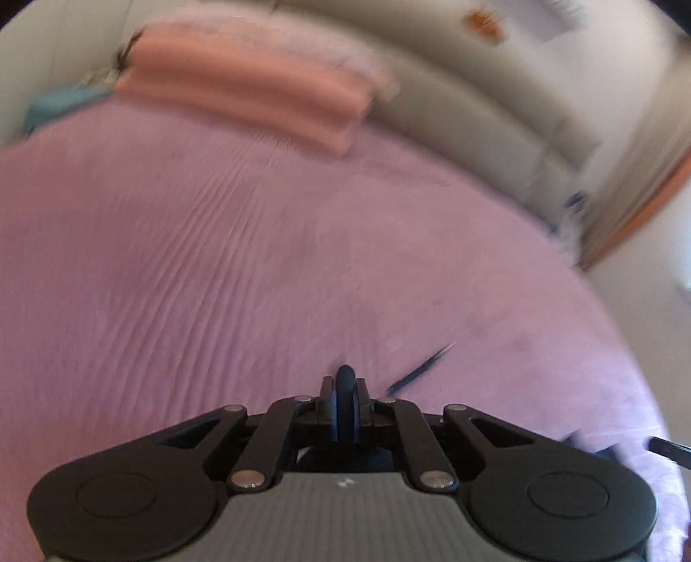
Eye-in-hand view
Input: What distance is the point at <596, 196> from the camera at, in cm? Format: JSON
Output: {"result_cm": 152.8}
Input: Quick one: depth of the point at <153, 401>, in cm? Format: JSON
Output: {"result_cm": 18.8}
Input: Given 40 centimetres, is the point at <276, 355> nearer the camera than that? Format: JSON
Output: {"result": true}
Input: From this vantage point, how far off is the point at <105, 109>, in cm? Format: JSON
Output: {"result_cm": 46.1}
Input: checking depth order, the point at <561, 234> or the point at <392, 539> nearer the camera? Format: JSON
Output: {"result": "point at <392, 539>"}
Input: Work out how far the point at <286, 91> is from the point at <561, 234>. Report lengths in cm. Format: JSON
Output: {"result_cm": 175.9}
